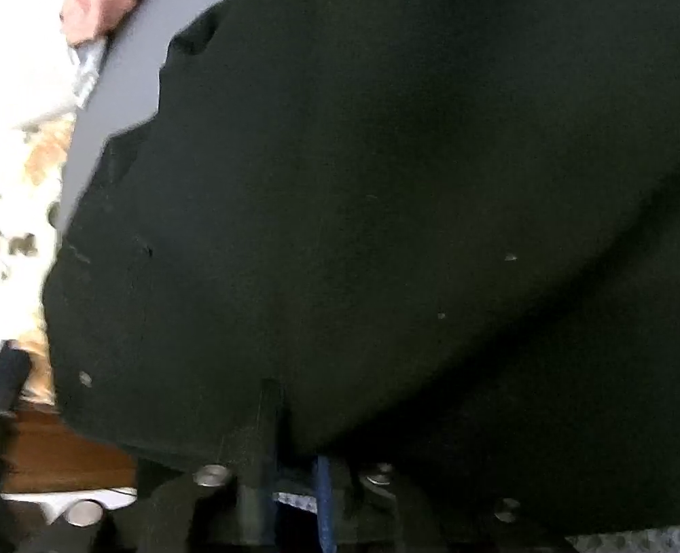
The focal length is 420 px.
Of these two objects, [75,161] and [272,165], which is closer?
[272,165]

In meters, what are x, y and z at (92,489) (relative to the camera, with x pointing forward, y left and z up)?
(1.010, 0.751, -0.670)

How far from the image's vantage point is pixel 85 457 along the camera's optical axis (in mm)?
1034

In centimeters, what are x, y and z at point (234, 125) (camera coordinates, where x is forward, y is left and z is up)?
(16.3, 4.3, 6.4)

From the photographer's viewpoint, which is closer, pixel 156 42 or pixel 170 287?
pixel 170 287

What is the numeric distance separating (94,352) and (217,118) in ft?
0.690

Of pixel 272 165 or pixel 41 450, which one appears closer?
pixel 272 165

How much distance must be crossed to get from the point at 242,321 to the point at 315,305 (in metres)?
0.043

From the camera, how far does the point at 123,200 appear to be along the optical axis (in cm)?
22.9

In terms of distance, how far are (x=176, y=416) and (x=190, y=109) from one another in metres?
0.156

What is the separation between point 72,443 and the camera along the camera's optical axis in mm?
1022

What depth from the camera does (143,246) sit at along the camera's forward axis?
0.709 ft

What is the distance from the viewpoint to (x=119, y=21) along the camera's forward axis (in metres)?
0.491

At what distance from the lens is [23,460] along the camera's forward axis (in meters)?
0.866

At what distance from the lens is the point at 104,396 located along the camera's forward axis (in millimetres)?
263

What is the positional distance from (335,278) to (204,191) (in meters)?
0.088

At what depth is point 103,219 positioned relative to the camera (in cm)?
24.6
